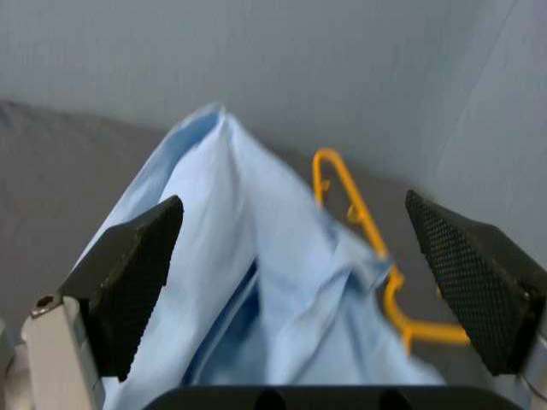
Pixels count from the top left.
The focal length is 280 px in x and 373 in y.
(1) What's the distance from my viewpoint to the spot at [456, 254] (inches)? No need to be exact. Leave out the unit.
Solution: 4
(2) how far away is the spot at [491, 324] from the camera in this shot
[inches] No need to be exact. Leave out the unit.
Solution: 3
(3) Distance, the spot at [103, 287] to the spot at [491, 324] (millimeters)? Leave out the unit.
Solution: 109
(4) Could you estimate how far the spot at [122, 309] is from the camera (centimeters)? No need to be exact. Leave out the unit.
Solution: 8
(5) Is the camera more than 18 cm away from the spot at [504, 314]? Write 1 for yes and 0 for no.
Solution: 0
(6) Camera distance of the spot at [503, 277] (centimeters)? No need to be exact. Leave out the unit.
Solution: 8
